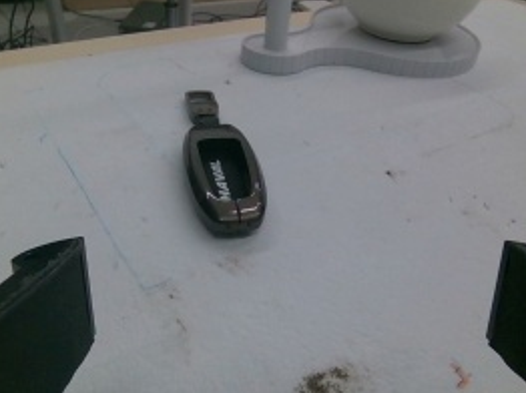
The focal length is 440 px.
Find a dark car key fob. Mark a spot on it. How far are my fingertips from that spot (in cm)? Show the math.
Where the fingertips would meet: pixel (284, 263), depth ≈ 11.4 cm
Dark car key fob: pixel (221, 163), depth ≈ 24.1 cm
Ahead = object depth − fingertip depth = 24.1 − 11.4 = 12.7 cm
Right of the fingertips ≈ -2.4 cm
Down from the fingertips ≈ -4.7 cm
Distance = √(ahead² + right² + down²) = √(12.7² + (-2.4)² + (-4.7)²) = 13.8 cm
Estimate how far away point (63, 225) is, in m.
0.218
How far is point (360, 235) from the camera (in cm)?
22.9
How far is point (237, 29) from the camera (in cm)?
44.6
